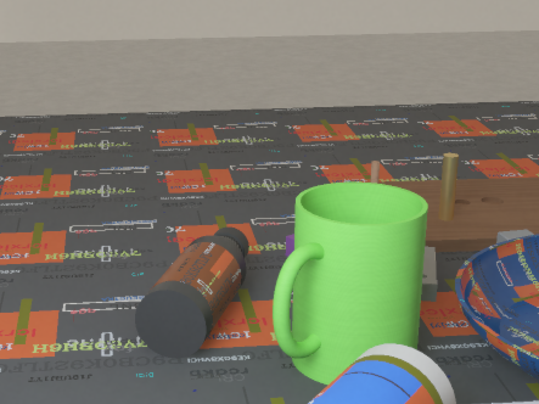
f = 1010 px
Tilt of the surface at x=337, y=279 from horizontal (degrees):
90 degrees
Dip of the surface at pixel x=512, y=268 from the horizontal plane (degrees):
45 degrees
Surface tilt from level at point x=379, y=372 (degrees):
1 degree
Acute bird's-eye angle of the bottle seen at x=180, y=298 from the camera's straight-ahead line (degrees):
13 degrees
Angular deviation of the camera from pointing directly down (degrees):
71 degrees
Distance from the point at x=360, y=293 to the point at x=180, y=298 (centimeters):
12 cm
